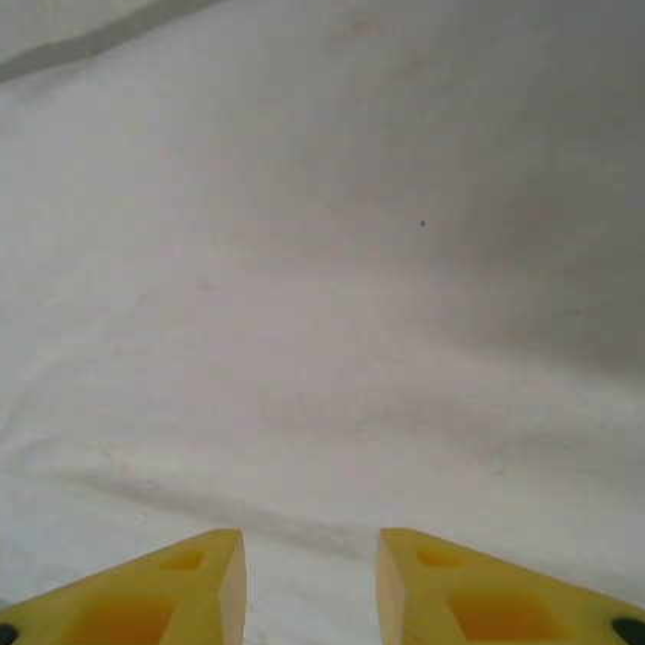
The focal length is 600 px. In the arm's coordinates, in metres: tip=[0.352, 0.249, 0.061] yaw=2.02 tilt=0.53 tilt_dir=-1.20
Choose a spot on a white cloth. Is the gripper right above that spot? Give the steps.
White cloth: at (379, 245)
Spot straight below the gripper: (421, 413)
Offset right in the image ≈ -0.010 m
Offset up in the image ≈ 0.036 m
Image right, in the arm's axes = (cos(yaw), sin(yaw)) = (cos(2.02), sin(2.02)) = (-0.434, 0.901)
Image up, in the arm's axes = (-sin(yaw), cos(yaw)) = (-0.901, -0.434)
Move = offset right × image right + offset up × image up = -0.010 × (-0.434, 0.901) + 0.036 × (-0.901, -0.434) = (-0.028, -0.025) m
New position = tip + move = (0.352, 0.249) + (-0.028, -0.025) = (0.324, 0.224) m
Length of the move = √((-0.028)² + (-0.025)²) = 0.038 m
Lined up (within 0.02 m)? 0.038 ≥ 0.02, so no
